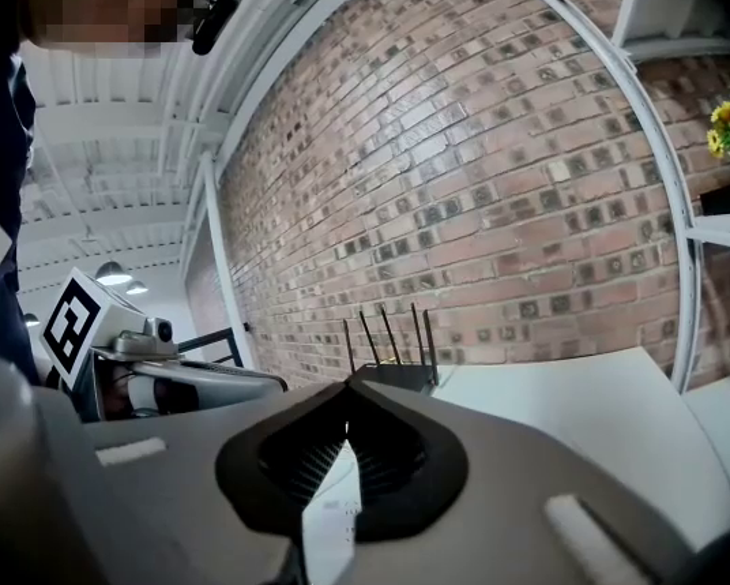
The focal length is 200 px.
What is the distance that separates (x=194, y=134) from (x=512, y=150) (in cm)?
202.7

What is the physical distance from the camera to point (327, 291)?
87.4cm

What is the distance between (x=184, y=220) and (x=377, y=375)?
368.7 cm

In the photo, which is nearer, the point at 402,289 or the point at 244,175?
the point at 402,289

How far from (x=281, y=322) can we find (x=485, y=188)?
121.8 centimetres

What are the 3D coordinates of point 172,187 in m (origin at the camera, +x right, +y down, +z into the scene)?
(-2.219, -1.202, 1.634)

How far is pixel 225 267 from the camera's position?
135.6 centimetres

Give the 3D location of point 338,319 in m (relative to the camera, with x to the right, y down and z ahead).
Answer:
(-0.114, 0.118, 0.874)

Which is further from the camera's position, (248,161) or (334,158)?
(248,161)

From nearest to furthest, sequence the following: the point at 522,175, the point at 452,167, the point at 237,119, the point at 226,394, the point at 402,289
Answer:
the point at 226,394 → the point at 522,175 → the point at 452,167 → the point at 402,289 → the point at 237,119

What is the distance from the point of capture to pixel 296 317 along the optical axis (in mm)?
1086

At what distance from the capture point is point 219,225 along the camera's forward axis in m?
1.338

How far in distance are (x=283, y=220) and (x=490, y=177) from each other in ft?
3.005

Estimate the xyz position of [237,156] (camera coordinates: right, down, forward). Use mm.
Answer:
(-955, -1030, 1205)

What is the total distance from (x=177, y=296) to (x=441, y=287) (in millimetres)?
5505

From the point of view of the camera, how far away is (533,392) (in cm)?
35.7

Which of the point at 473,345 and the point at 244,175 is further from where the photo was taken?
the point at 244,175

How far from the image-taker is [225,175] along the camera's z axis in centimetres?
141.6

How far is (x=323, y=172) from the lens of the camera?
2.431 feet

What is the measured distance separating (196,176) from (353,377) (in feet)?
7.696

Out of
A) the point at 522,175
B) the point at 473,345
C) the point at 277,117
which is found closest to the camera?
the point at 522,175

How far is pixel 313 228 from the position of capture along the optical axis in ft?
2.770

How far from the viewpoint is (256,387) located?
10.9 cm
